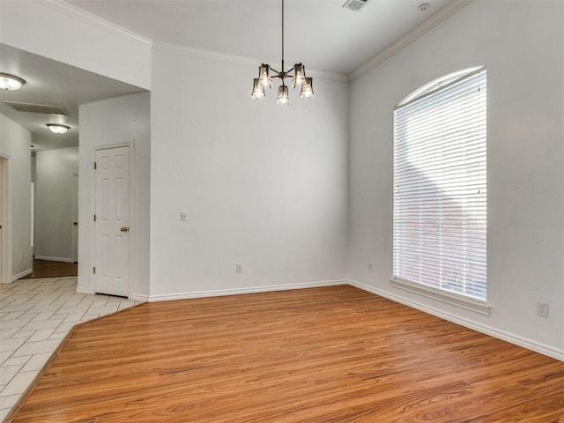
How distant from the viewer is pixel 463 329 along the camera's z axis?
3.27 metres

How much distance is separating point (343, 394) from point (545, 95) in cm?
293

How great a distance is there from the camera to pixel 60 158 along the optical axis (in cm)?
793

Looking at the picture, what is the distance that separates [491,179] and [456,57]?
143cm

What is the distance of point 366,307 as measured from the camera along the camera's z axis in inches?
160

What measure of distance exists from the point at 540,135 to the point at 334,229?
122 inches

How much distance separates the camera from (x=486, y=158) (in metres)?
3.18

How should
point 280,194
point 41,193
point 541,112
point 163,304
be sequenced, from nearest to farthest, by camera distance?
point 541,112, point 163,304, point 280,194, point 41,193

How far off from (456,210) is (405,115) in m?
1.52

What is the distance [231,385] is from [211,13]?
378 cm

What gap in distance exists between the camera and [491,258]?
311cm

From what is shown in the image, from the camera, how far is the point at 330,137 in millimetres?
5316

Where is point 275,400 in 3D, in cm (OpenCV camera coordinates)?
(-4, 120, 201)

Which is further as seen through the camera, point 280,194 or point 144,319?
point 280,194

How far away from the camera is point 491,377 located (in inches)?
90.2

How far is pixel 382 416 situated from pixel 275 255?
3214 mm

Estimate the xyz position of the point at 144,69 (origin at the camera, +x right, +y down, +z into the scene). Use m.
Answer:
(-1.82, -1.88, 4.18)

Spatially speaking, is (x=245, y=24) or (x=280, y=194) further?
(x=280, y=194)

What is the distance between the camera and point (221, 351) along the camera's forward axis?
2.75m

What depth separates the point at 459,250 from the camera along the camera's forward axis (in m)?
3.46

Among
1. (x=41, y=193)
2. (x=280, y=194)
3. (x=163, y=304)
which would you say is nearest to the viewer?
(x=163, y=304)

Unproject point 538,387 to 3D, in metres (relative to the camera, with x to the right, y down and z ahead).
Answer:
(1.76, 1.21, 2.17)

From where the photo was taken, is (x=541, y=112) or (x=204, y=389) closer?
(x=204, y=389)
